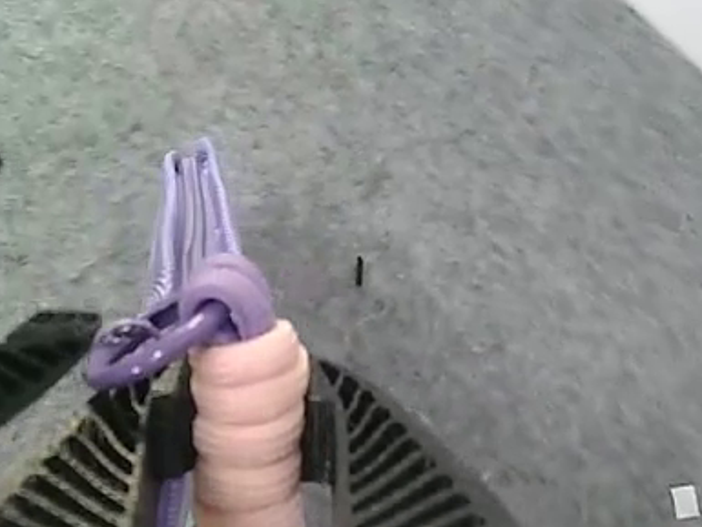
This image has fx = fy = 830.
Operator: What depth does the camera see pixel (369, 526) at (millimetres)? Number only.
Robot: 97
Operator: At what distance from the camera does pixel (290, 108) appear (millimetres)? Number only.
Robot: 418
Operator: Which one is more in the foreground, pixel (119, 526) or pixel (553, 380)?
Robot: pixel (119, 526)
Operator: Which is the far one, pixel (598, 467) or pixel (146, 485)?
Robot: pixel (598, 467)
